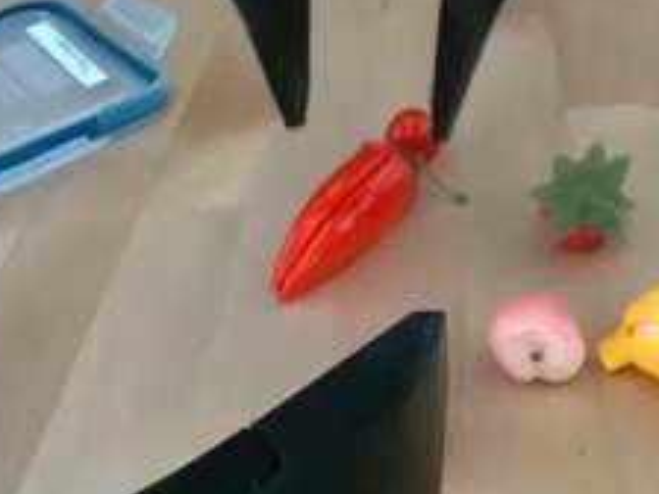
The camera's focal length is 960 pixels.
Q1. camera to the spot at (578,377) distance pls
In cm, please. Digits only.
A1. 31.2

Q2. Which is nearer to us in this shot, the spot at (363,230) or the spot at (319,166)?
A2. spot at (363,230)

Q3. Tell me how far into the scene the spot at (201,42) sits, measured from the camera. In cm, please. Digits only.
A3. 55.4

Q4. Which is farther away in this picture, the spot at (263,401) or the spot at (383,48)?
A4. spot at (383,48)

